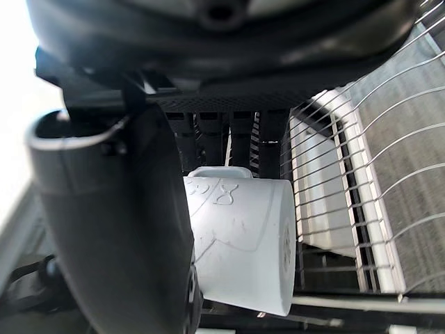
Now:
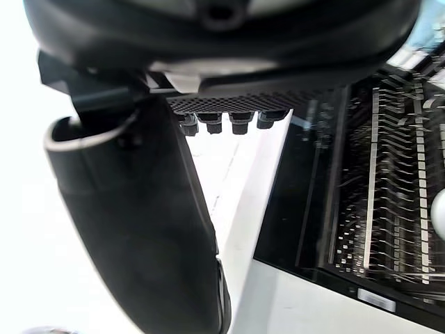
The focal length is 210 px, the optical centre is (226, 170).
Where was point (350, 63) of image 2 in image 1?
on the gripper
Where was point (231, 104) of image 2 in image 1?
on the gripper
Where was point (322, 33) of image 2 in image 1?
on the gripper
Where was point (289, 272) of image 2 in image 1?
out of view
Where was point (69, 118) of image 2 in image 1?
on the gripper
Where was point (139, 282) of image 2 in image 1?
on the gripper
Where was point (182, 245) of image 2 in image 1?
on the gripper
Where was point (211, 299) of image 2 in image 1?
on the gripper
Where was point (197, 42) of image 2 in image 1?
on the gripper
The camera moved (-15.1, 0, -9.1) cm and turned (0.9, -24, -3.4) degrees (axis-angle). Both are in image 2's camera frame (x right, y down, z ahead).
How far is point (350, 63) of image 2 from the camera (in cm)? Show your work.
In image 1: it moves with the camera, so can't triangulate
Depth by eye ≈ 5.1 cm
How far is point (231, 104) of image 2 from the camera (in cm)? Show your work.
In image 1: it moves with the camera, so can't triangulate
Depth by eye ≈ 8.2 cm
